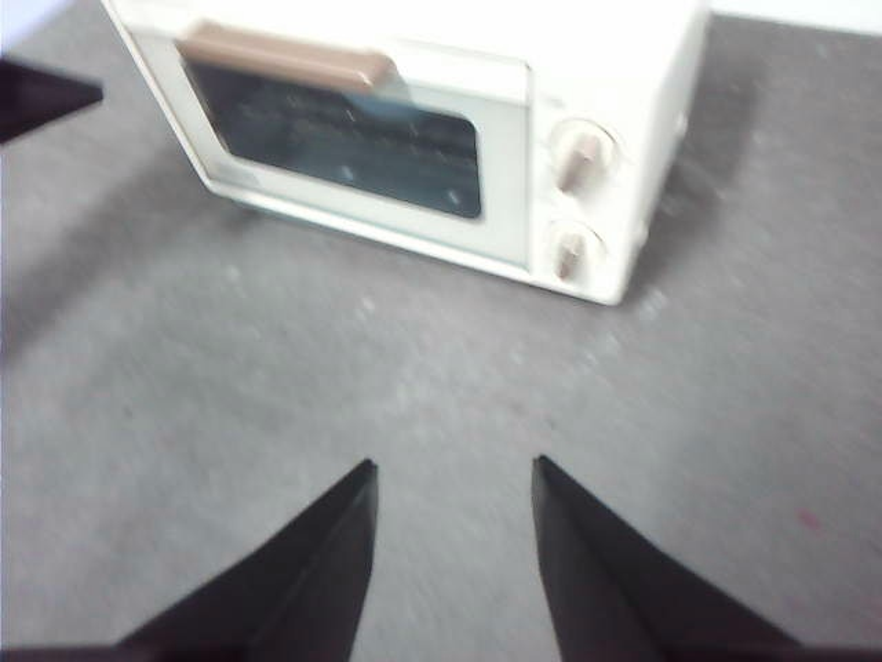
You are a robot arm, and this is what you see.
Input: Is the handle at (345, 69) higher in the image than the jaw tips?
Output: yes
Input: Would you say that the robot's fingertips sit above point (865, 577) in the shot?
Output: yes
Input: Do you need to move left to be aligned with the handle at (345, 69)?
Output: yes
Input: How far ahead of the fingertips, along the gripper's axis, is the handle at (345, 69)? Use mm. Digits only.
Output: 265
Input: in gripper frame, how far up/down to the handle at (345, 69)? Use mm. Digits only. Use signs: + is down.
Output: -81
